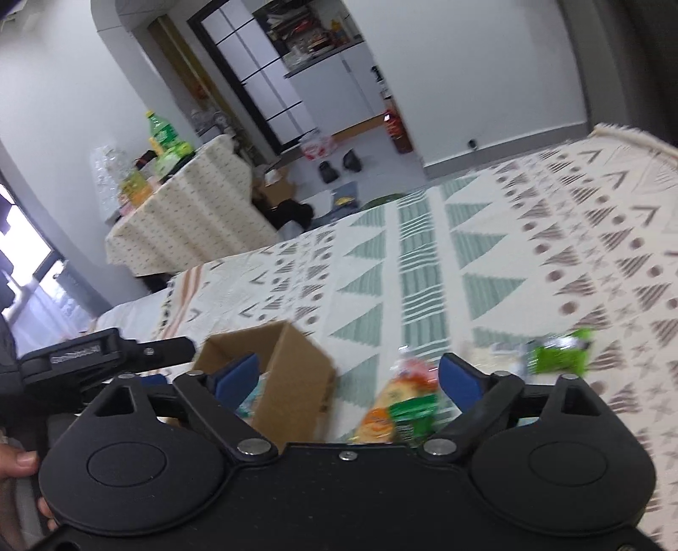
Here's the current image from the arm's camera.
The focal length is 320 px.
**What's the range from the camera to the bedspread near column 509, row 254? Give it in cm.**
roughly 35.4 cm

**Tell me how far into the scene point column 119, row 324 sits, measured from the camera. Give it in cm.**
roughly 90.1 cm

**Any idea how far the green packet near column 559, row 350 is from the bedspread near column 509, row 254? Give it in cm.**
roughly 15.9 cm

**The green packet near column 559, row 350 closer than 30 cm to the lens? Answer yes or no.**
yes

